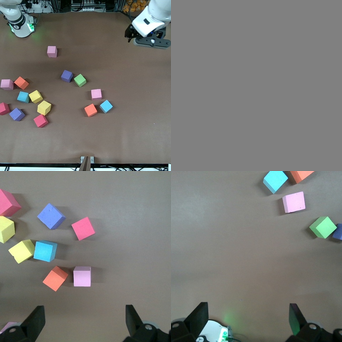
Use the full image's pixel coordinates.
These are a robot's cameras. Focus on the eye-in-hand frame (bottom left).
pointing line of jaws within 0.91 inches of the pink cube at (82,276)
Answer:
Nope.
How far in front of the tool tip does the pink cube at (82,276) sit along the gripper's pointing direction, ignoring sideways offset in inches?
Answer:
Ignoring sideways offset, the pink cube at (82,276) is ahead of the fingertips along the tool axis by 12.5 inches.
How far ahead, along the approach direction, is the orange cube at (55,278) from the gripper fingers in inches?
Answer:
Along the tool axis, the orange cube at (55,278) sits beyond the tool tip by 12.7 inches.
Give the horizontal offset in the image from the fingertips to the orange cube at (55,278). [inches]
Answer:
The TCP must translate sideways to align with the orange cube at (55,278), by 4.9 inches left.
